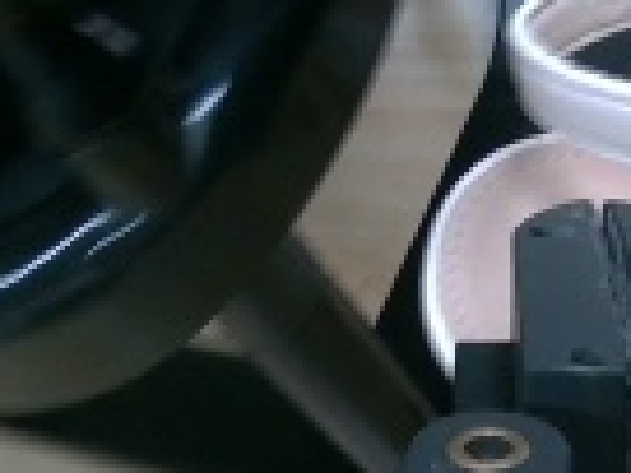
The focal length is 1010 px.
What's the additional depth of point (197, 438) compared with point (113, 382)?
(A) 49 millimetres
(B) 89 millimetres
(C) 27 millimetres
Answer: B
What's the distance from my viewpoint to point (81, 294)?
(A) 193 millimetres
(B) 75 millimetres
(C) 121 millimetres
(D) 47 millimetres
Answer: C
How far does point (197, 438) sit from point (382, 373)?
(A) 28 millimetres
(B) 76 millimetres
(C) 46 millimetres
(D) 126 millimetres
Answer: B
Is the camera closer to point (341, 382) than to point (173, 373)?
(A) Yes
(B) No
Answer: A
